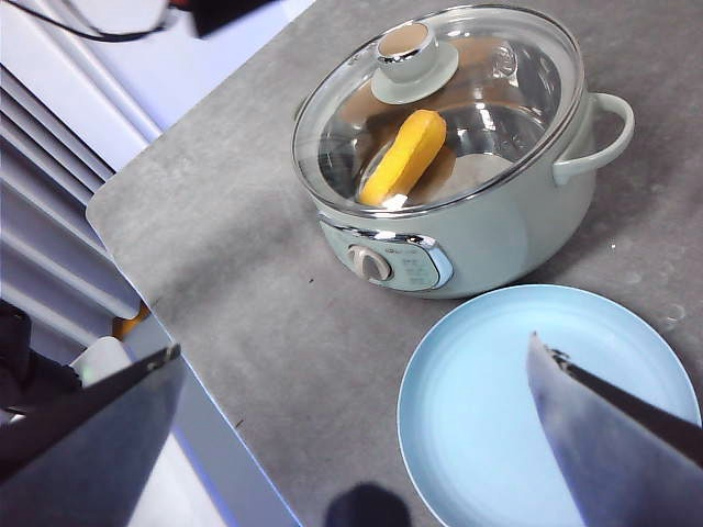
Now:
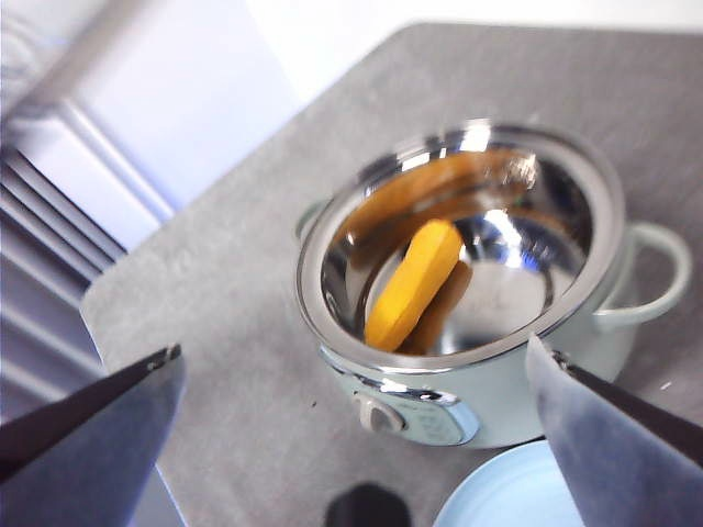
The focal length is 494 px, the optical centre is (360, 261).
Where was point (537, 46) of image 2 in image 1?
out of view
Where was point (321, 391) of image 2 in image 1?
[317, 270]
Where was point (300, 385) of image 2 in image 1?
[298, 265]
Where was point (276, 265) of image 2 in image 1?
[273, 166]
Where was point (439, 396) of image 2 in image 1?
[421, 240]
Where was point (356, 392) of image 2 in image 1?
[351, 245]
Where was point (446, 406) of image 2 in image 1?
[426, 249]
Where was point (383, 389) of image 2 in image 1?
[374, 237]
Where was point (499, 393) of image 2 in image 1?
[471, 236]
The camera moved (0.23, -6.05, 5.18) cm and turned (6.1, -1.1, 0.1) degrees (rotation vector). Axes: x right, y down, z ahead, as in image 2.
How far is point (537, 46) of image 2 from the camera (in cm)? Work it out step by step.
Match in image 1: out of view, so can't triangulate
Estimated depth ≈ 70.3 cm
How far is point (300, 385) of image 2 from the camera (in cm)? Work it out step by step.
Match in image 1: (298, 265)
Lens distortion: small
Corrected for the turn = (298, 265) rotated by (-6.1, 1.1, -0.1) degrees = (307, 318)
Disparity in y = 318 - 385 = -67 px
Pixels from centre = 318 - 261 = 57 px
Depth = (focal length * move down - pixels from centre * move ahead) / disparity = (494 * (-6.05) - 57 * 5.18) / (-67) = (-2988.7 - 295.26) / (-67) = -3283.96 / (-67) = 49.0 cm
